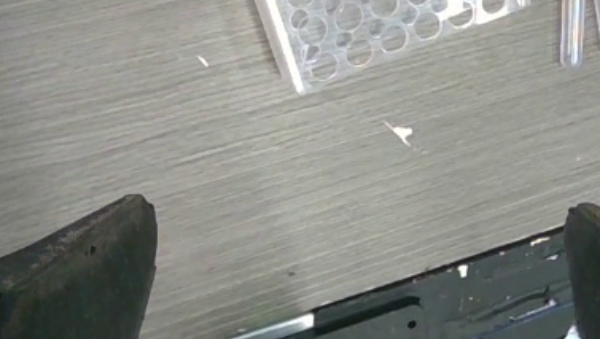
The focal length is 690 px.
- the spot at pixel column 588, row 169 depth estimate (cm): 44.3
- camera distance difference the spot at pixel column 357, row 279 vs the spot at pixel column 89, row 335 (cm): 31.1
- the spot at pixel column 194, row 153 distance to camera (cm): 37.2
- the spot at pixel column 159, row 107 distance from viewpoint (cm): 35.7
